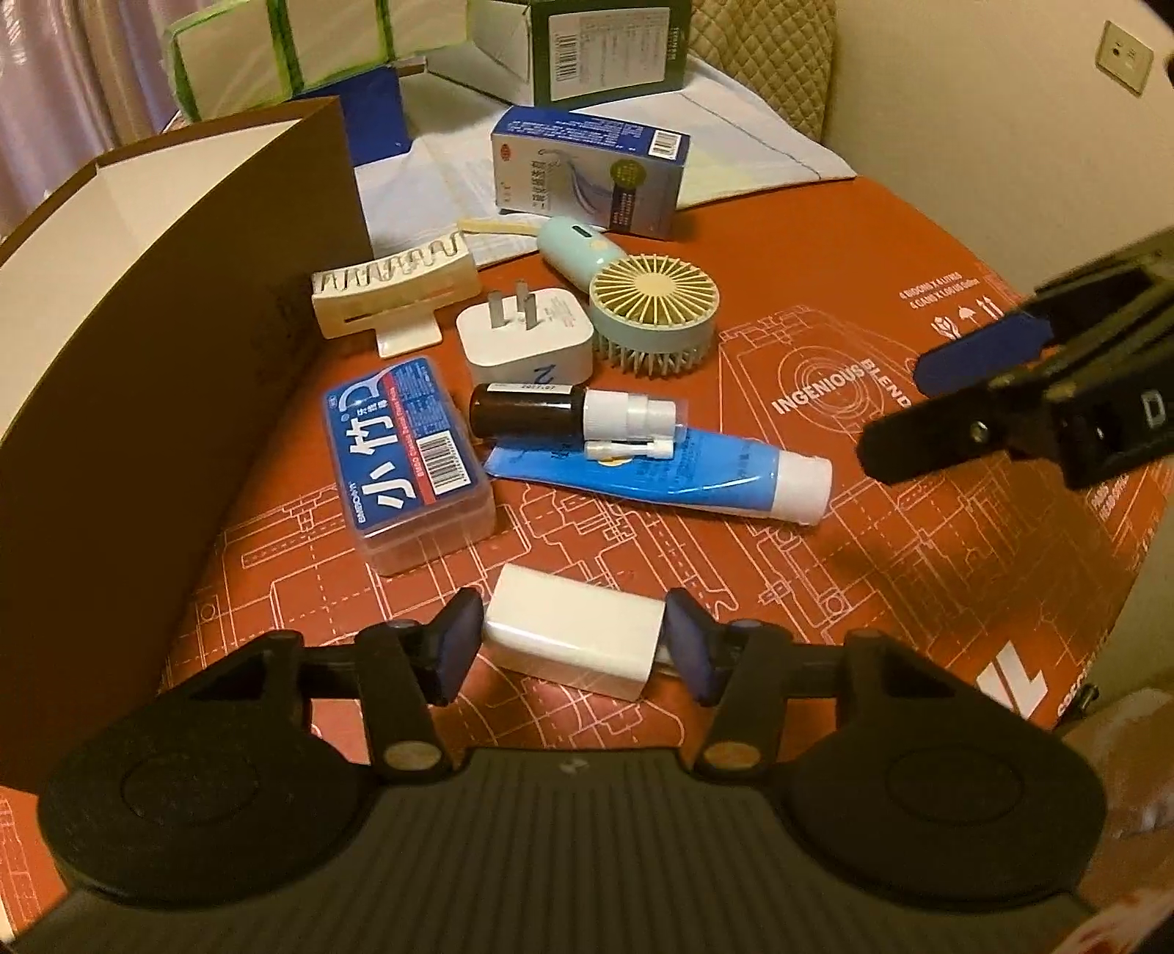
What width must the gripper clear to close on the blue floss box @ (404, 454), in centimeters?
About 5.3 cm.
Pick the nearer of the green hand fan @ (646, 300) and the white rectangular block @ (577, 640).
The white rectangular block.
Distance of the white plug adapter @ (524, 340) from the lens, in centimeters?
About 23.5 cm.
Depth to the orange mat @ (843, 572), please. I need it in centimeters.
About 20.1 cm.
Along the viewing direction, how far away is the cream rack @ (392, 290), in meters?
About 0.248 m.
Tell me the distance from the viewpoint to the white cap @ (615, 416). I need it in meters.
About 0.215 m.
